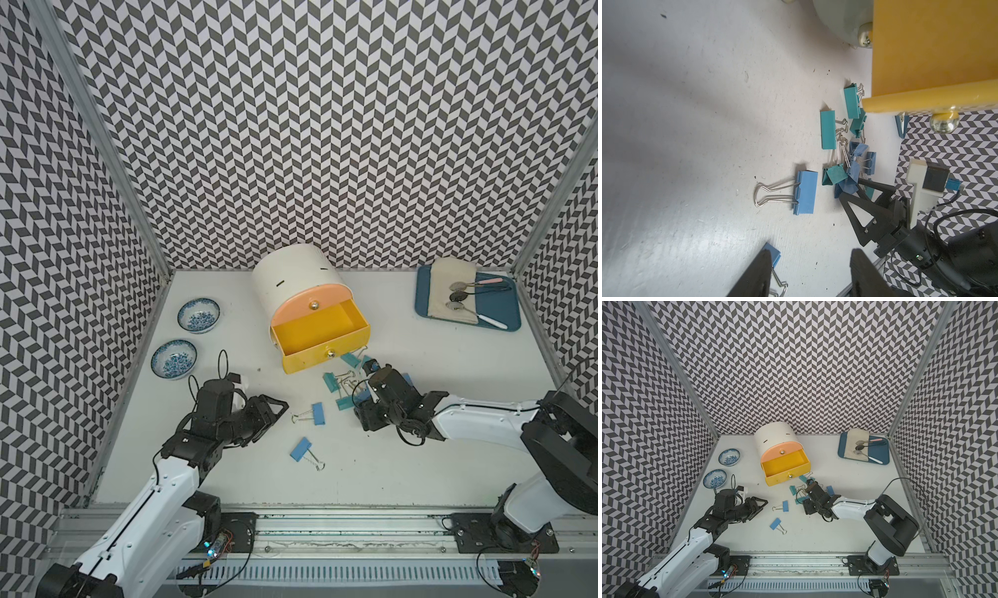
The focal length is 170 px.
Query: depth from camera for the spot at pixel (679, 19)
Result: 11.1cm
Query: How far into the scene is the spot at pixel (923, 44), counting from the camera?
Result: 8.6cm
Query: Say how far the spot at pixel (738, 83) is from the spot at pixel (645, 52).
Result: 5.8cm
